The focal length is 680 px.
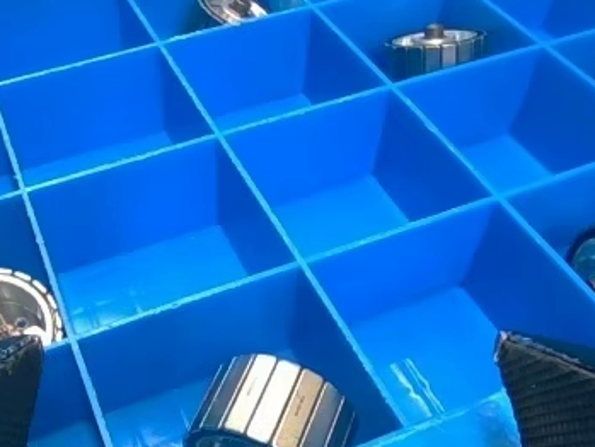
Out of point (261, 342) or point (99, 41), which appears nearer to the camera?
point (261, 342)

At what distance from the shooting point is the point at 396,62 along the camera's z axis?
0.827ft

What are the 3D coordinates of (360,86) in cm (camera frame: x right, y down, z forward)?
(2.0, -4.5, 23.2)

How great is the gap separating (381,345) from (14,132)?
5.24 inches

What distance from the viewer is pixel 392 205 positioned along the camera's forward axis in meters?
0.229

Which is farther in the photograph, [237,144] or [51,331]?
[237,144]

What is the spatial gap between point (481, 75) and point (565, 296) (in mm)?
86

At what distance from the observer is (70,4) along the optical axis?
0.246 meters

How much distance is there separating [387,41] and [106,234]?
0.132 metres

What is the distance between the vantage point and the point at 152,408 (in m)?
0.170

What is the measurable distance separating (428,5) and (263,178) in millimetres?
101

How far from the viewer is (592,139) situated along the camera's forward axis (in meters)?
0.228

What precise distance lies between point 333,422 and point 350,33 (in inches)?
6.18

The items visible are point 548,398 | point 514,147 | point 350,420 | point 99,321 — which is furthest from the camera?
point 514,147

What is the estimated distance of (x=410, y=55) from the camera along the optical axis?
247mm

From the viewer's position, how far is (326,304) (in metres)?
0.157

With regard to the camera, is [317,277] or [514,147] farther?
[514,147]

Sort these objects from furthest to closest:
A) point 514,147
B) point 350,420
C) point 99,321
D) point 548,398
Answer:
point 514,147, point 99,321, point 350,420, point 548,398

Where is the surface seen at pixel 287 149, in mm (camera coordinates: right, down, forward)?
(-4, -22, 210)

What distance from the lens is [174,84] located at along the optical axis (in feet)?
0.705

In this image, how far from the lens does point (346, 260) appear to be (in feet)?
0.562

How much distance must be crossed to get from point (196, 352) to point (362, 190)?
91 mm

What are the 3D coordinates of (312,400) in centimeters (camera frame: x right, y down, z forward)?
(0.3, 3.7, 14.2)
